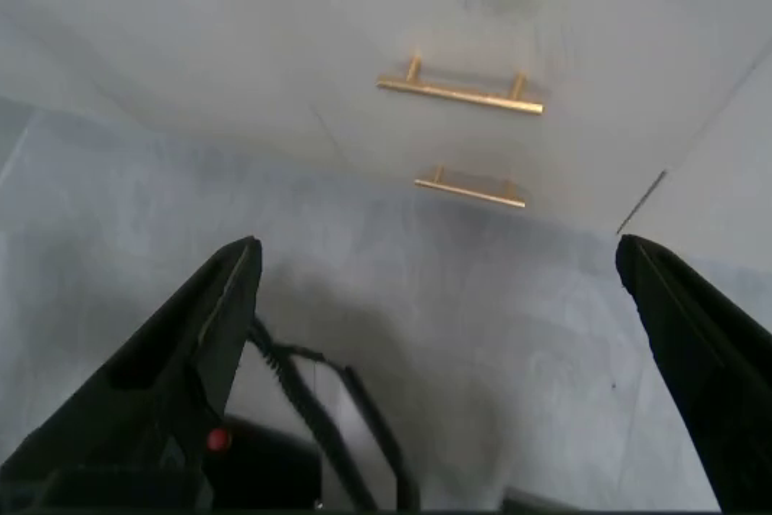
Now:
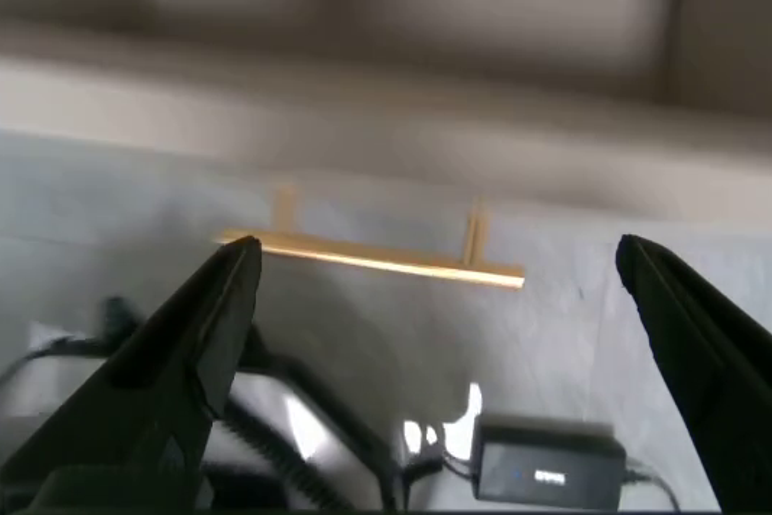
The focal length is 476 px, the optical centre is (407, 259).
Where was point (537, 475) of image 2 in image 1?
out of view
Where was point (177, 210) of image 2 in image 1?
[288, 262]
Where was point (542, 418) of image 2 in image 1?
[569, 507]
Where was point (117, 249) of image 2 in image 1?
hidden
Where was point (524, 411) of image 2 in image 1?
[550, 496]
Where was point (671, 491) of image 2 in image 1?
out of view
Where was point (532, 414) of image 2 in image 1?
[559, 500]
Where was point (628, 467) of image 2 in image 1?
out of view
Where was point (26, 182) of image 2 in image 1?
[192, 229]
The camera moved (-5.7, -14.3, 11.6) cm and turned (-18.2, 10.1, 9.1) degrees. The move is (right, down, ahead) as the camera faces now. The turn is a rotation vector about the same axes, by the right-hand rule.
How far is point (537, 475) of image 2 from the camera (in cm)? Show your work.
In image 1: out of view, so can't triangulate
Depth ≈ 70.5 cm
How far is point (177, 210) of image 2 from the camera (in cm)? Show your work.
In image 1: (288, 262)
Lens distortion: small
Without the rotation = (288, 262) rotated by (18.2, -10.1, -9.1) degrees = (175, 130)
Parallax in y = 130 - 210 = -80 px
Pixels from centre = 130 - 259 = -129 px
Depth = (focal length · move down - pixels from centre · move ahead) / parallax = (476 · (-14.3) - (-129) · 11.6) / (-80) = (-6806.8 - (-1496.4)) / (-80) = -5310.4 / (-80) = 66.4 cm
